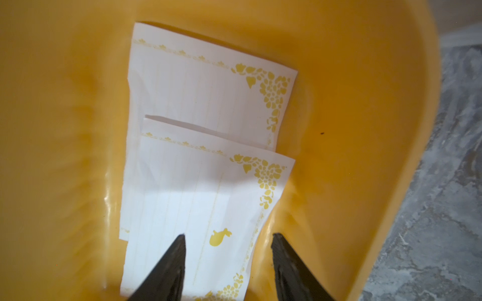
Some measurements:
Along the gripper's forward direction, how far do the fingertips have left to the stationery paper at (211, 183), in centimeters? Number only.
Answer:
3.4
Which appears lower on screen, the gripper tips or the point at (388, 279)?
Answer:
the point at (388, 279)
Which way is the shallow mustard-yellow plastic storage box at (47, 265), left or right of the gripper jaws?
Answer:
left
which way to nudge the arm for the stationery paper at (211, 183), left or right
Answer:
left
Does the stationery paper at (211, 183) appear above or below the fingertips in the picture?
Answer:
above
